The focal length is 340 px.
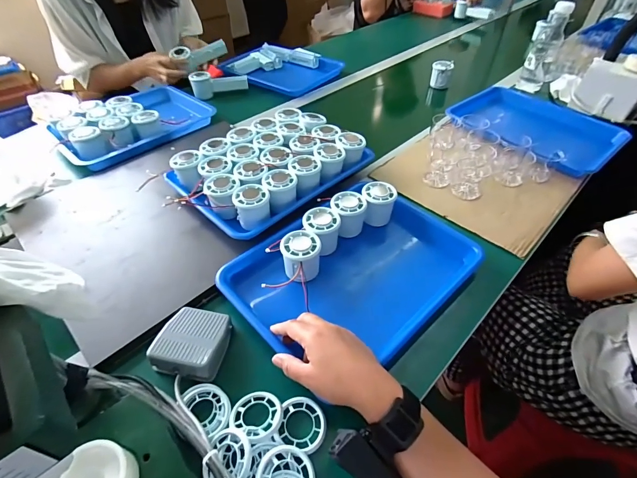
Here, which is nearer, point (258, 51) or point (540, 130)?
point (540, 130)

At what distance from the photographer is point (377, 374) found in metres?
0.352

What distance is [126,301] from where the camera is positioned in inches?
18.28

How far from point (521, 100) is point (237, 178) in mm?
813

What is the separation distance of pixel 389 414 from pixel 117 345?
327 mm

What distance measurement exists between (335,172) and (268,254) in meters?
0.212

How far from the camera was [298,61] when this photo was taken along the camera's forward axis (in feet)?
3.720

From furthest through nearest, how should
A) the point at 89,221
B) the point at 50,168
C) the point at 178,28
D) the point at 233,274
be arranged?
the point at 178,28, the point at 50,168, the point at 89,221, the point at 233,274

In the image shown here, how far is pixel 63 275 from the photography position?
246 mm

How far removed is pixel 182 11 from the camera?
3.711ft

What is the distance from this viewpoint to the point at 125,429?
0.333m

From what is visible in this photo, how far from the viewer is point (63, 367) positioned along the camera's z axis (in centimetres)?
33.1

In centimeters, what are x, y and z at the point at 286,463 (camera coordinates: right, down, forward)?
(-3.3, 22.5, 34.4)

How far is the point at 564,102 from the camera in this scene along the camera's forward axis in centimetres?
92.9

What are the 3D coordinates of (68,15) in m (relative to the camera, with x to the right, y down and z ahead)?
(-0.709, -0.635, 0.974)

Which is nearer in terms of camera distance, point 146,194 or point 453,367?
point 146,194

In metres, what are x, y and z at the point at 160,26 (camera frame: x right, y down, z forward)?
(-0.498, -0.669, 1.082)

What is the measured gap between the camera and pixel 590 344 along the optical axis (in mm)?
604

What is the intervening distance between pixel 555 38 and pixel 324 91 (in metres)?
0.652

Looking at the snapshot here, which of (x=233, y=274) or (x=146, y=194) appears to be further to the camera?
(x=146, y=194)

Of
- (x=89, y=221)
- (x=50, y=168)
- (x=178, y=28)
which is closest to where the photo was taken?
(x=89, y=221)

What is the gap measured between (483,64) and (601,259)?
5.637ft

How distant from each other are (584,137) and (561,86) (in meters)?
0.197
